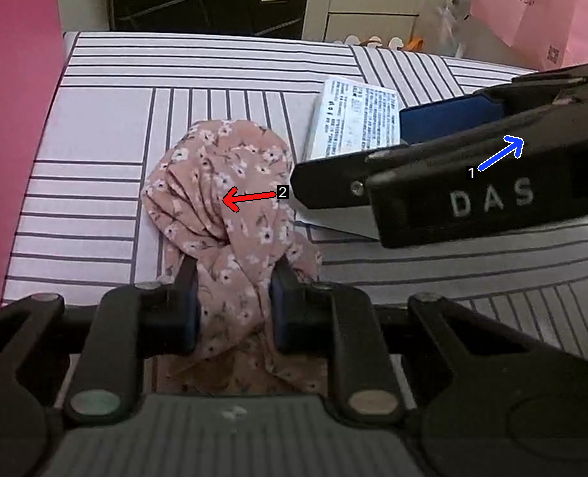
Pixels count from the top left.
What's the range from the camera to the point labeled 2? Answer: Roughly 14.6 centimetres
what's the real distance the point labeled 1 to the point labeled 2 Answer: Roughly 8.8 centimetres
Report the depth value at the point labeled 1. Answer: Roughly 10.4 centimetres
